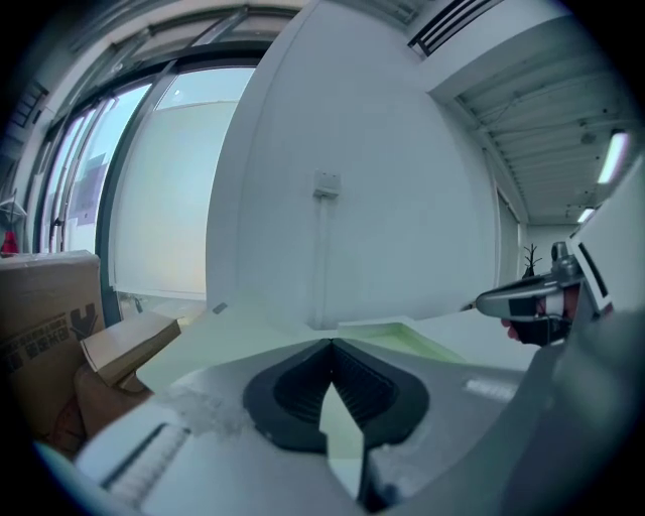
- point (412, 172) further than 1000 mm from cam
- no
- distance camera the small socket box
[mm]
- about 476 mm
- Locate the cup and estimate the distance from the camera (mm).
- not found
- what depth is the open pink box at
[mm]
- no open pink box in view
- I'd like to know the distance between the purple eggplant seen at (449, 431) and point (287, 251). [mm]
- no purple eggplant in this image
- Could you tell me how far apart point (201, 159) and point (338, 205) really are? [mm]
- about 800 mm
